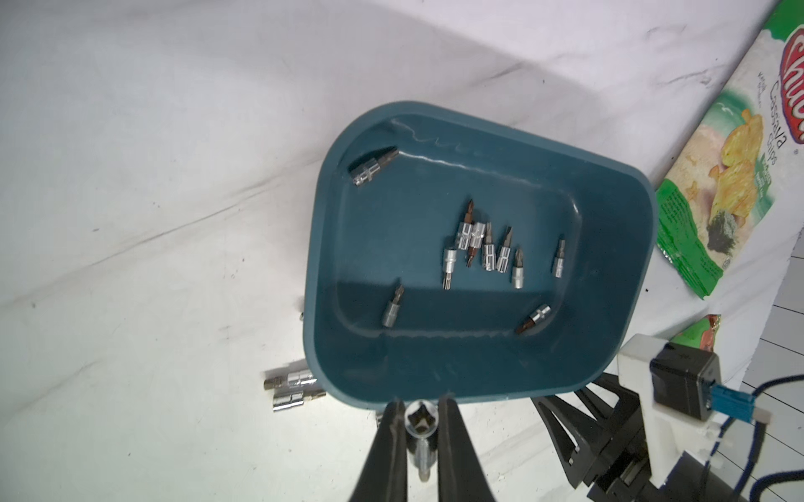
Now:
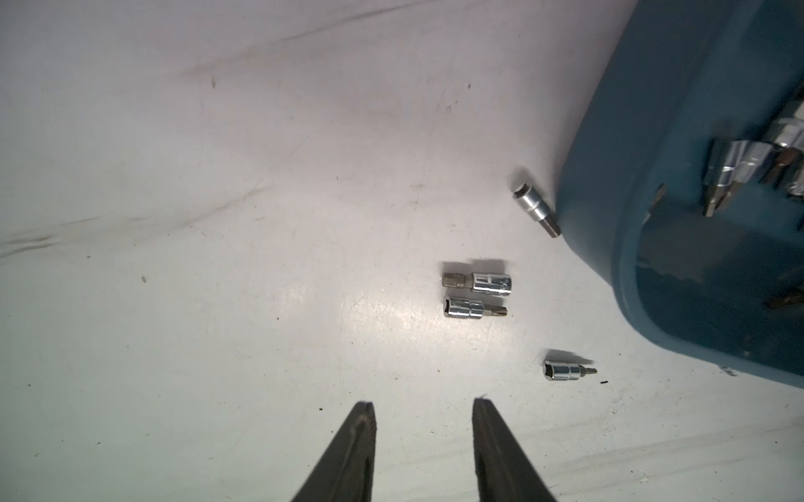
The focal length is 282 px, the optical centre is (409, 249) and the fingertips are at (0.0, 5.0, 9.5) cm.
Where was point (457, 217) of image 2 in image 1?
[264, 339]
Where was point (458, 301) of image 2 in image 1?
[281, 397]
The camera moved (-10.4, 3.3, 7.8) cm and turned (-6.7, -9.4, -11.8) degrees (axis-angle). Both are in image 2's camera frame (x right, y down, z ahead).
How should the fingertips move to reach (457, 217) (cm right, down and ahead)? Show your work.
In image 1: (264, 339)
Lens distortion: small
Corrected for the turn = (264, 339) rotated by (6.7, 9.4, 11.8) degrees = (310, 275)
Parallax in x = 310 − 457 = -147 px
Pixels from centre = 310 − 409 = -99 px
Depth = (focal length × move right − pixels from centre × move ahead) ÷ parallax = (282 × (-10.4) − (-99) × 7.8) ÷ (-147) = (-2932.8 − (-772.2)) ÷ (-147) = -2160.6 ÷ (-147) = 14.7 cm
Right of the camera = (x − centre x) × depth ÷ focal length = (457 − 409) × 14.7 ÷ 282 = 2.5 cm
Down from the camera = (y − centre y) × depth ÷ focal length = (217 − 249) × 14.7 ÷ 282 = -1.7 cm
Offset = (right, down, depth) − fingertips = (2.5, -1.7, 14.7) − (0.0, 5.0, 9.5) = (2.5, -6.7, 5.2) cm
Would closing now pinch that exact spot? no
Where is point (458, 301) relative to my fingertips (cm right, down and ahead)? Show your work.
In image 1: (281, 397)
Lens distortion: small
Corrected for the turn = (281, 397) rotated by (6.7, 9.4, 11.8) degrees = (317, 329)
Parallax in x = 317 − 458 = -141 px
Pixels from centre = 317 − 409 = -92 px
Depth = (focal length × move right − pixels from centre × move ahead) ÷ parallax = (282 × (-10.4) − (-92) × 7.8) ÷ (-141) = (-2932.8 − (-717.6)) ÷ (-141) = -2215.2 ÷ (-141) = 15.7 cm
Right of the camera ≈ 2.8 cm
Down from the camera ≈ 2.7 cm
Offset = (right, down, depth) − fingertips = (2.8, 2.7, 15.7) − (0.0, 5.0, 9.5) = (2.8, -2.3, 6.2) cm
Would closing now pinch that exact spot? no
